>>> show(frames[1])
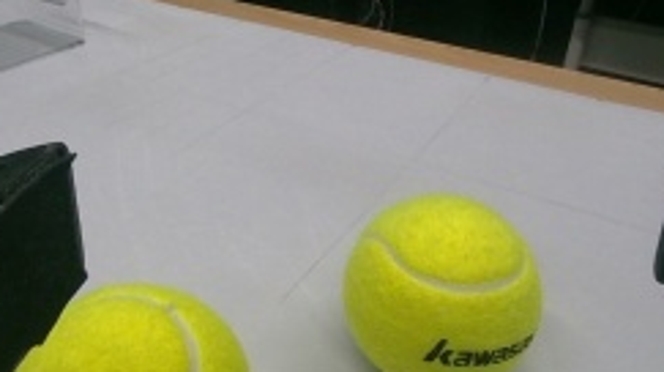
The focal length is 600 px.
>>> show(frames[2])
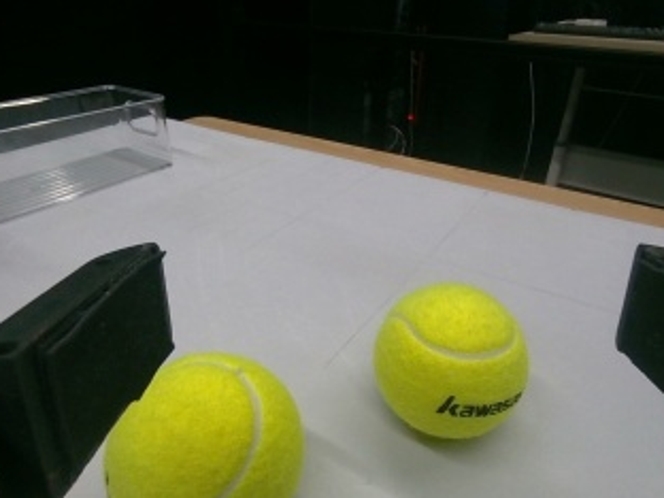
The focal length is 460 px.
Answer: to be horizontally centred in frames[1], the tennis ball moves left.
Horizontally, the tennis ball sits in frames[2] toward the right.
